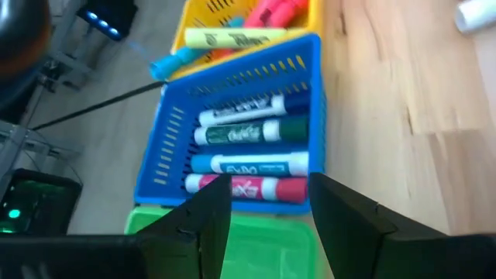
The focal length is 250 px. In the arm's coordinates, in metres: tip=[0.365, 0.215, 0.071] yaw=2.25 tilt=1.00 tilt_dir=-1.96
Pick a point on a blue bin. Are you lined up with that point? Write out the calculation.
Blue bin: pixel (248, 147)
Going straight down, the gripper lands at: (299, 197)
Gap right in the image ≈ -0.068 m
Gap up in the image ≈ 0.065 m
Image right, in the arm's axes = (cos(yaw), sin(yaw)) = (cos(2.25), sin(2.25)) = (-0.628, 0.778)
Image up, in the arm's axes = (-sin(yaw), cos(yaw)) = (-0.778, -0.628)
Move = gap right × image right + gap up × image up = -0.068 × (-0.628, 0.778) + 0.065 × (-0.778, -0.628) = (-0.008, -0.094) m
Goal = tip + move = (0.365, 0.215) + (-0.008, -0.094) = (0.357, 0.121) m
Distance to move = √((-0.008)² + (-0.094)²) = 0.094 m
Lined up (within 0.02 m)? 0.094 ≥ 0.02, so no
